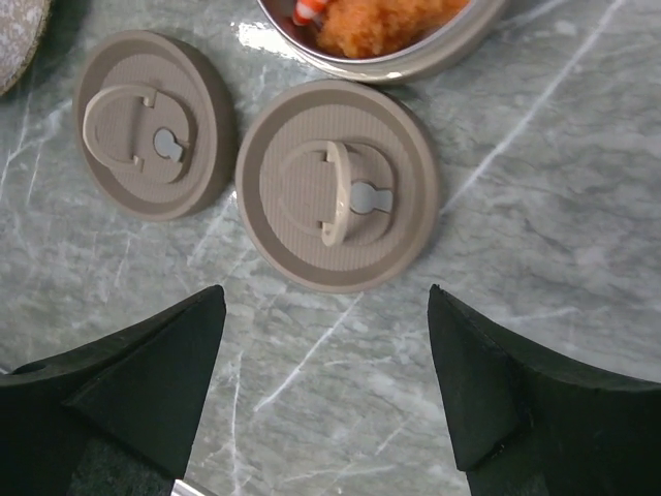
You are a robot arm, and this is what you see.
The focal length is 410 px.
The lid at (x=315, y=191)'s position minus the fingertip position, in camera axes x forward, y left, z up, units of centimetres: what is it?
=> (7.7, 0.7, 4.9)
